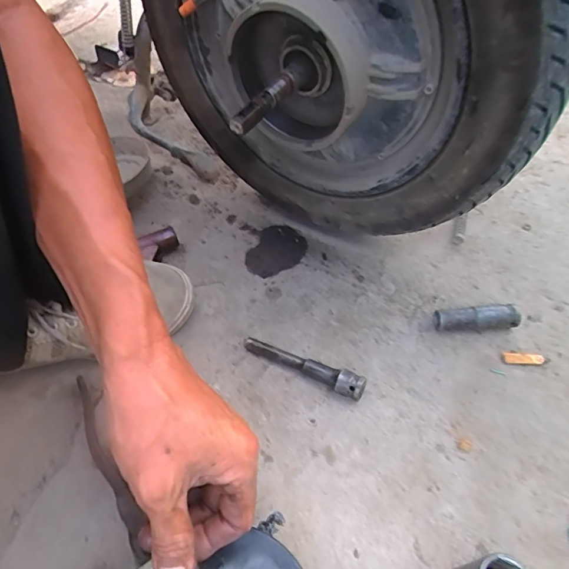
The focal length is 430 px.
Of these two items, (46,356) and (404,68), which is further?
(46,356)

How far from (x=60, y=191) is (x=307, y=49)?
224 mm

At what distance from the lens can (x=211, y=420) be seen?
9.93 inches

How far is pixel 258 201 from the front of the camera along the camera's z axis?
0.577 metres

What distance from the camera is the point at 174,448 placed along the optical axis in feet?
0.774

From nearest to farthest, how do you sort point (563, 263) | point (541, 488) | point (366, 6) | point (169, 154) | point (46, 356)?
1. point (366, 6)
2. point (541, 488)
3. point (46, 356)
4. point (563, 263)
5. point (169, 154)

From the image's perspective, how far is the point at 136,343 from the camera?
244 millimetres

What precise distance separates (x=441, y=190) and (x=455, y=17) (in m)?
0.138

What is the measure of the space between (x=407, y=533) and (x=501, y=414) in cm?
13.2

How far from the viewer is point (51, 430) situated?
0.401 m

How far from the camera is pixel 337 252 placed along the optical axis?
50.6 cm

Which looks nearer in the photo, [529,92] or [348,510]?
[529,92]

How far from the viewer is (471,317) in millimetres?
418

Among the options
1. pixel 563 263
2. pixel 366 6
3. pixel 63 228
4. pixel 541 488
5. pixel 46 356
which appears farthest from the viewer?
pixel 563 263

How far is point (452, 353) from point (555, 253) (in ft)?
0.618

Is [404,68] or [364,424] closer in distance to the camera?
[404,68]

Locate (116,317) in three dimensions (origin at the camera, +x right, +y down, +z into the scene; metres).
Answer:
(-0.096, 0.019, 0.245)

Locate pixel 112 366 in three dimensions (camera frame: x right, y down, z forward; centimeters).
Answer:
(-9.7, 4.6, 24.2)

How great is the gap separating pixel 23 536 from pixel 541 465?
16.58 inches

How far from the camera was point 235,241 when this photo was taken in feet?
1.733

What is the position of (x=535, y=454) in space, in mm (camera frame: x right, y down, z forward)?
(207, 140, 353)

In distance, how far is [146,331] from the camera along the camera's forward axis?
24.8 cm

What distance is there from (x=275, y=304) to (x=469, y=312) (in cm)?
19.5
